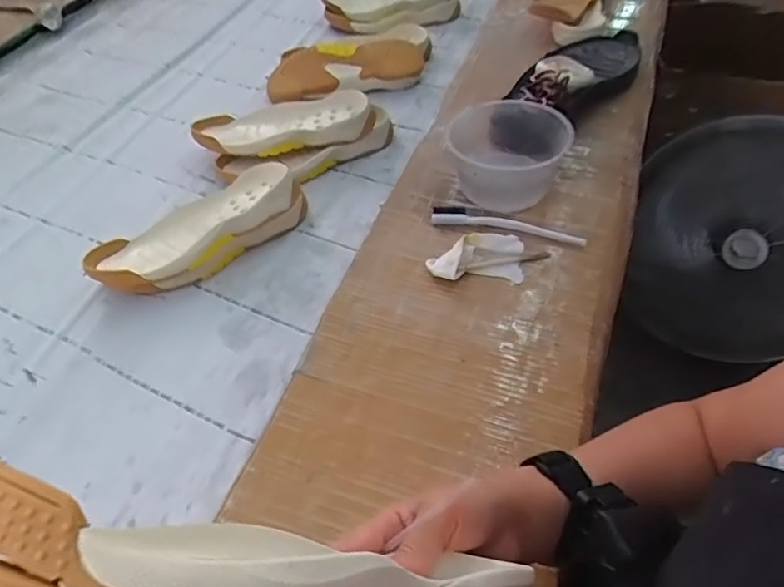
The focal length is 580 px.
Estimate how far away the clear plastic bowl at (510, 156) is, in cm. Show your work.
Opposite edges: (445, 138), (574, 138)
Physical span parallel to the image plane ≈ 15.1 cm
Apparent span = 574 - 445 = 129 px
Depth = focal length * physical span / apparent span = 580 * 15.1 / 129 = 67.9 cm
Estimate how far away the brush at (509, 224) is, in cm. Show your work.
Opposite edges: (431, 215), (585, 239)
Physical span parallel to the image plane ≈ 17.6 cm
Apparent span = sqrt((585 - 431)^2 + (239 - 215)^2) = 156 px
Depth = focal length * physical span / apparent span = 580 * 17.6 / 156 = 65.4 cm
